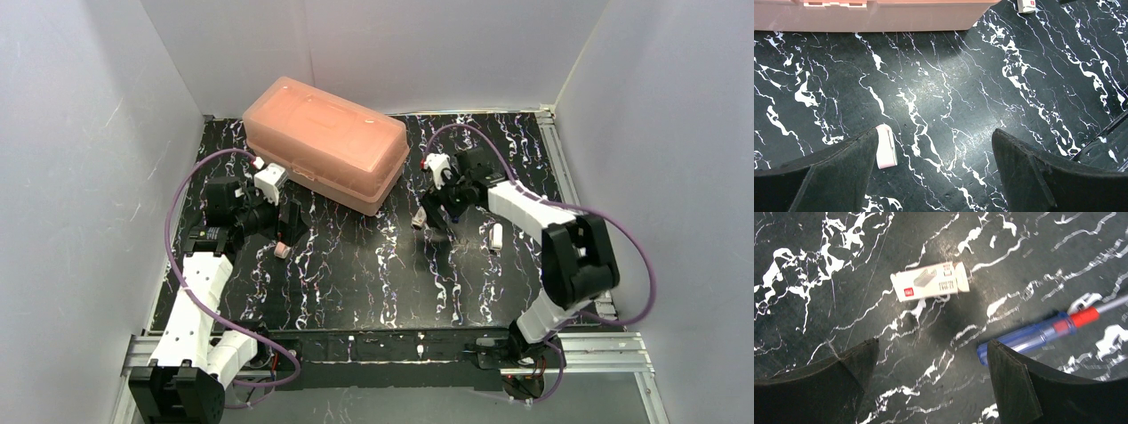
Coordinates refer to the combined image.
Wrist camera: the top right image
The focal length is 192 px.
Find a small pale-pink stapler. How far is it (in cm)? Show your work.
Position in the image: (885, 146)
Edge pixels: (881, 124), (887, 167)
Size in the image = √((887 − 881)² + (167 − 124)²) = 43 px
Actual size ≈ 6.3 cm
Distance = focal length × actual size ÷ size in the image = 192 × 6.3 ÷ 43 = 28.1 cm
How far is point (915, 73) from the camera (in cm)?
32.9
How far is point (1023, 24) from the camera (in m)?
0.373
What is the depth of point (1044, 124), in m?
0.356
